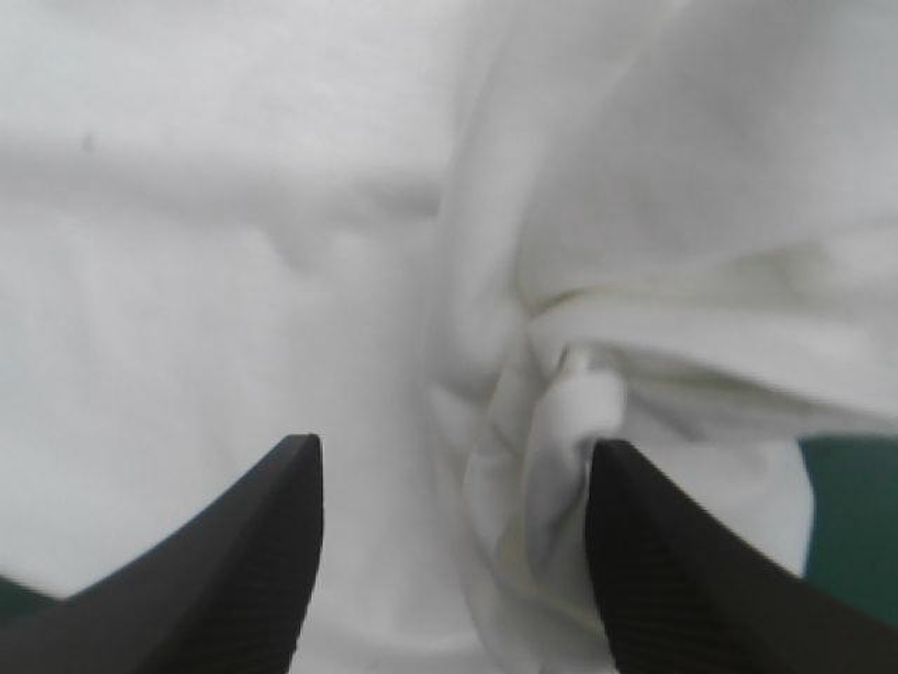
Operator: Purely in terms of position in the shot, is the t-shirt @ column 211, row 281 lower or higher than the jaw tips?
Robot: Higher
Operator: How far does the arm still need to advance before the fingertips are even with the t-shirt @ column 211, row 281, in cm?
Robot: About 6.6 centimeters
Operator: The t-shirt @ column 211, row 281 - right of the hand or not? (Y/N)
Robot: N
